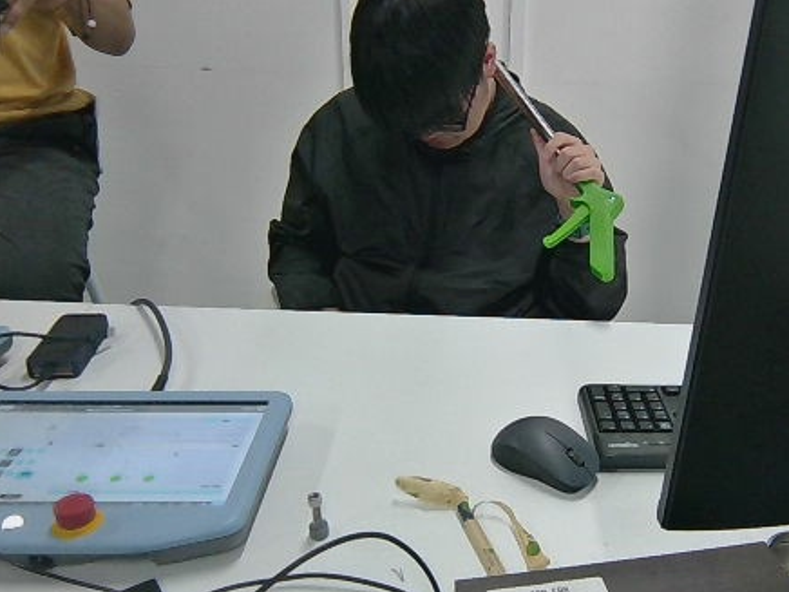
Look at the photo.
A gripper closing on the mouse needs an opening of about 6 cm.
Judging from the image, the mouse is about 10 cm long.
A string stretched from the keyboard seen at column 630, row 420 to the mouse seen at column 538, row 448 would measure 12 cm.
